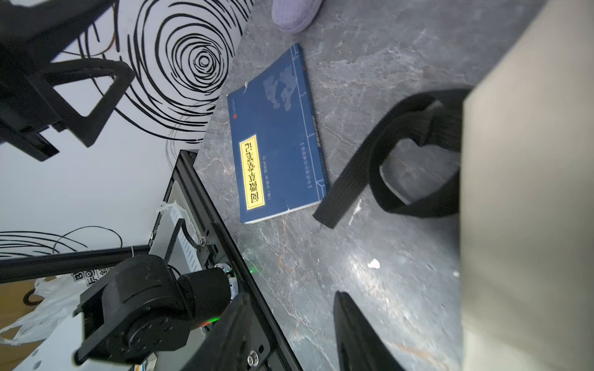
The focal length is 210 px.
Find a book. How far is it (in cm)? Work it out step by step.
Pixel: (277, 151)
Edge pixels: (260, 74), (285, 213)
Span in pixels = sqrt((285 - 260)^2 + (213 - 74)^2) = 141 px
Physical span: about 18.5 cm
Distance = focal length * physical span / span in pixels = 210 * 18.5 / 141 = 27.6 cm
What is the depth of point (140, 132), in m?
0.411
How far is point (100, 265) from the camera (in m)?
0.483
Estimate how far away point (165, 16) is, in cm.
34.1
